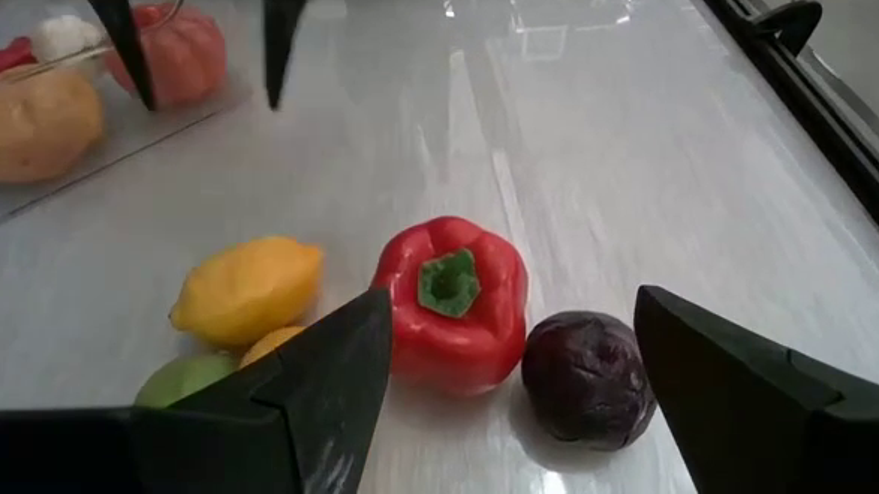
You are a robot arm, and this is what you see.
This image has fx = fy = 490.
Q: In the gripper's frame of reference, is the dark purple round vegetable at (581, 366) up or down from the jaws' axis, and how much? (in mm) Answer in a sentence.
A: The up/down offset of the dark purple round vegetable at (581, 366) from the tool axis, in the gripper frame, is 73 millimetres down.
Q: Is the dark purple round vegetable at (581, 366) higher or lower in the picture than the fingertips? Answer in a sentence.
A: The dark purple round vegetable at (581, 366) is lower in the picture.
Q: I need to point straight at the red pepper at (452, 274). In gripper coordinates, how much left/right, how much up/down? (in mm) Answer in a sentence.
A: To center the red pepper at (452, 274) on the tool axis, the gripper moves 19 millimetres left and 35 millimetres down.
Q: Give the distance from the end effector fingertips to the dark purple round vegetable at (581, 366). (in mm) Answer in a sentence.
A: From the end effector fingertips to the dark purple round vegetable at (581, 366) it is 115 millimetres.
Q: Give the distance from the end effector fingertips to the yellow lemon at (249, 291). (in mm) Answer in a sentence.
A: From the end effector fingertips to the yellow lemon at (249, 291) it is 172 millimetres.
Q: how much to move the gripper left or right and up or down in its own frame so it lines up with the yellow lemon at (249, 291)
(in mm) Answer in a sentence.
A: The in-plane displacement from the gripper axis to the yellow lemon at (249, 291) amounts to 118 millimetres left and 55 millimetres down.
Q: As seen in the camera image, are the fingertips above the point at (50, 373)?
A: Yes.
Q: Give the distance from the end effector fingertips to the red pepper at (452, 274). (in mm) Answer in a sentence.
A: From the end effector fingertips to the red pepper at (452, 274) it is 100 millimetres.
